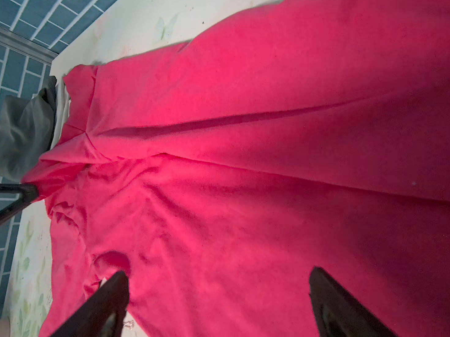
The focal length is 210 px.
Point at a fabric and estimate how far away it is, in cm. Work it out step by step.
Location: (21, 138)
Edge pixels: (3, 176), (42, 88)
Size in pixels = √((42 - 3)² + (176 - 88)²) = 96 px
True size ≈ 19.3 cm
Depth = focal length × true size / size in pixels = 210 × 19.3 / 96 = 42.2 cm
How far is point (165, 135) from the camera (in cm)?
19.0
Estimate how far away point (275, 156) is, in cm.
13.8
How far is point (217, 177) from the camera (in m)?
0.168
